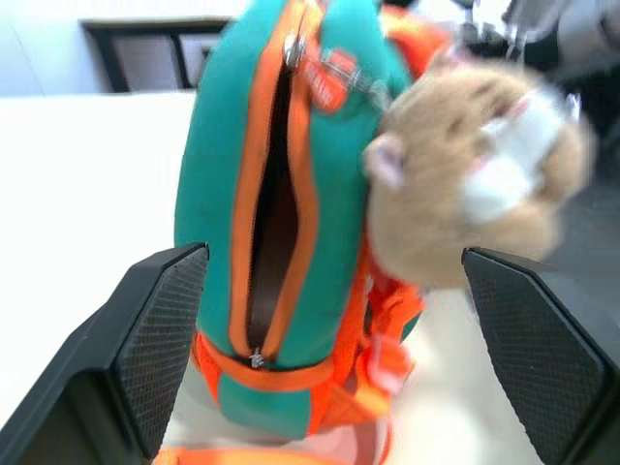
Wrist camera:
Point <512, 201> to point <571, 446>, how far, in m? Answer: 0.077m
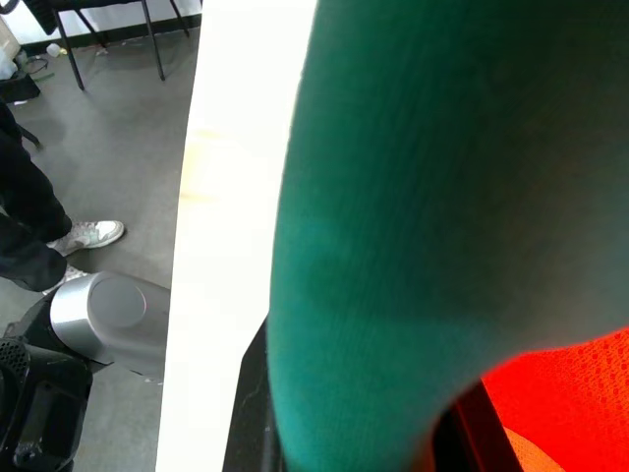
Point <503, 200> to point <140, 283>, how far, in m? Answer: 0.351m
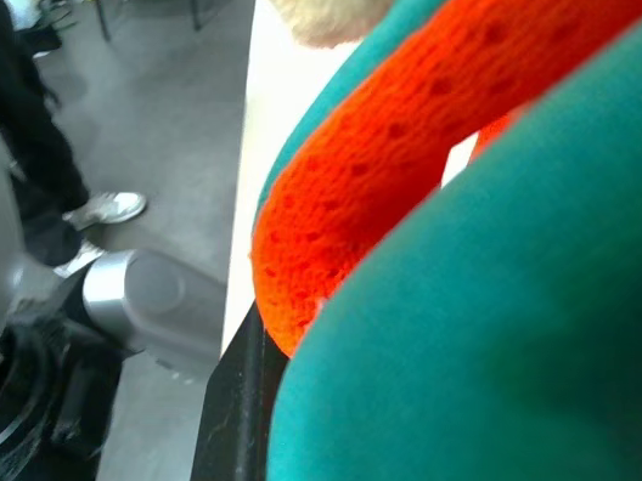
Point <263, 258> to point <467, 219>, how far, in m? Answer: 0.025m
